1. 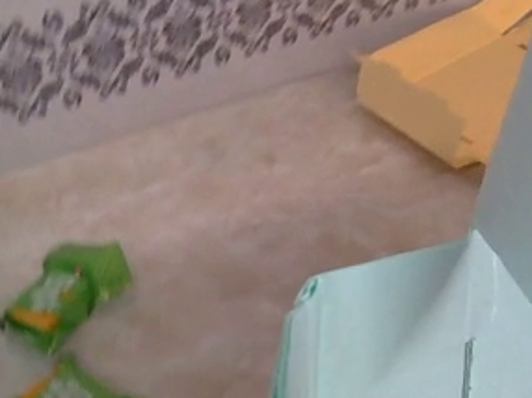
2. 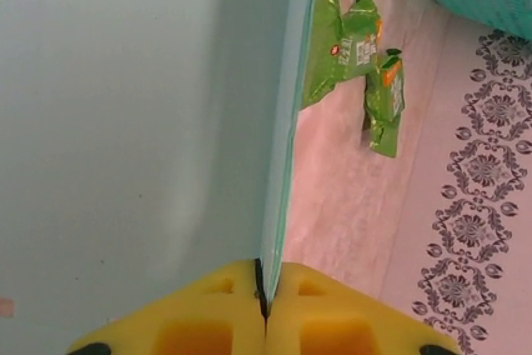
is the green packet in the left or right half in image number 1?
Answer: left
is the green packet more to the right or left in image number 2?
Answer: right
